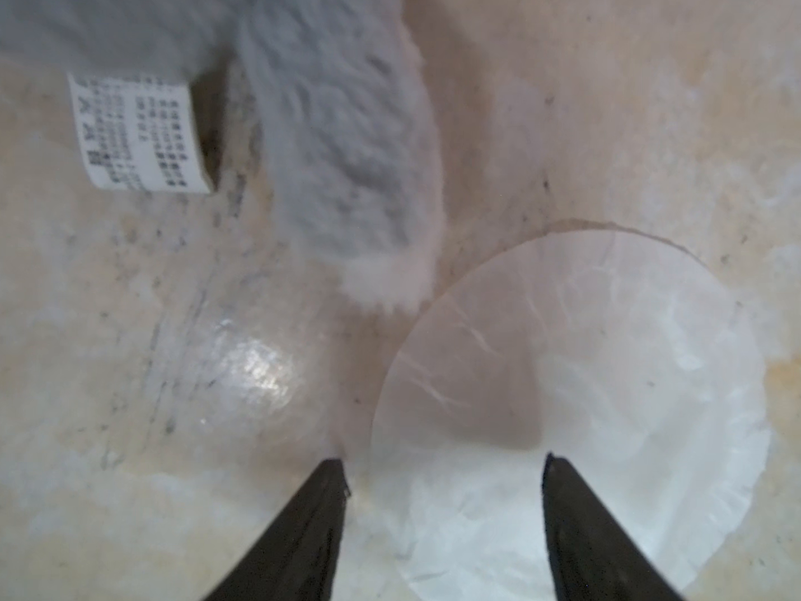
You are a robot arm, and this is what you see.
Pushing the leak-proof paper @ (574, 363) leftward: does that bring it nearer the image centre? yes
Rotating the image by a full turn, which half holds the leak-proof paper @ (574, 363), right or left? right
